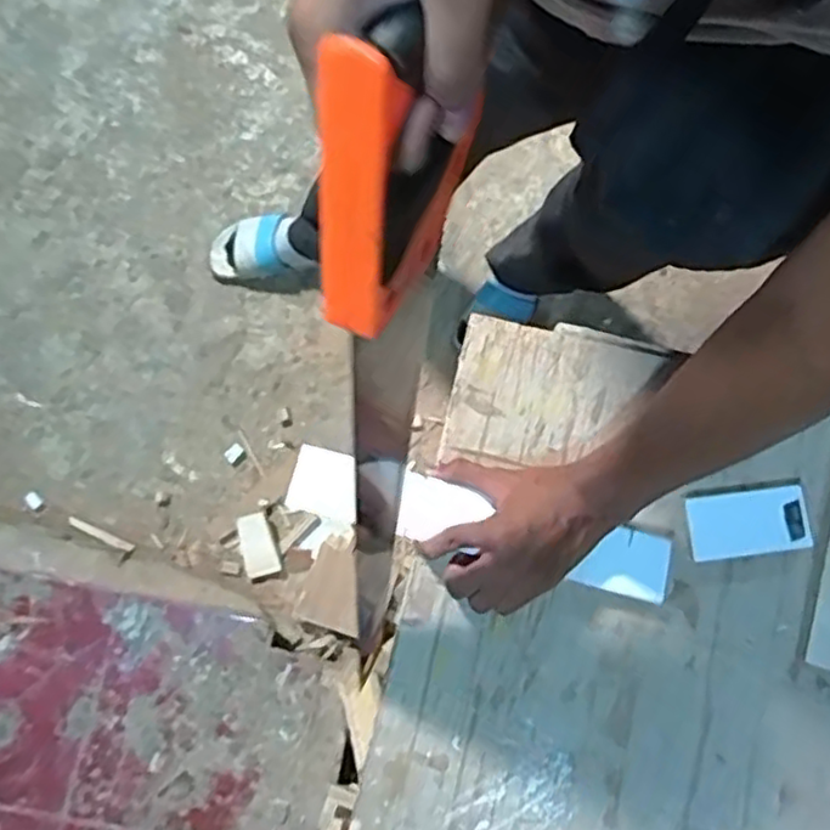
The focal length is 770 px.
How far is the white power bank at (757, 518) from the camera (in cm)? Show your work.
Edges: (688, 531), (808, 515)
Actual size: about 9.6 cm
Size in pixels = sqrt((808 - 688)^2 + (531 - 515)^2) = 121 px
Depth = focal length * actual size / size in pixels = 770 * 9.6 / 121 = 61.1 cm
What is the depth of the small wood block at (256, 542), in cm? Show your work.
Edges: (249, 514), (266, 578)
Actual size: about 10.6 cm
Size in pixels = sqrt((266 - 249)^2 + (578 - 514)^2) = 66 px
Depth = focal length * actual size / size in pixels = 770 * 10.6 / 66 = 123.7 cm
